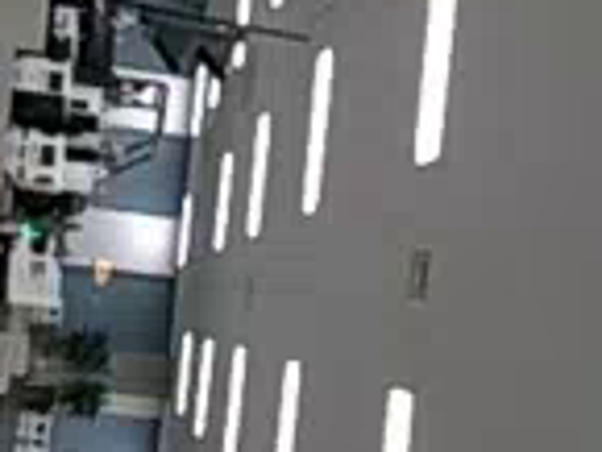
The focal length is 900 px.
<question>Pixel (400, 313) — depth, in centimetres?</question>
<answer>472.5 centimetres</answer>
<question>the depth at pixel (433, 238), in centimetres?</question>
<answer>440.1 centimetres</answer>
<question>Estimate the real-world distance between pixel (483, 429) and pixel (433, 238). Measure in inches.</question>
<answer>43.7 inches</answer>
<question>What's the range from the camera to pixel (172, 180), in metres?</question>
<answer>12.642 metres</answer>
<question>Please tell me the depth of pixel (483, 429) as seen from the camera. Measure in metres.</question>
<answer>3.596 metres</answer>
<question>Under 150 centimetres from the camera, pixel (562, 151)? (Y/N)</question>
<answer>N</answer>
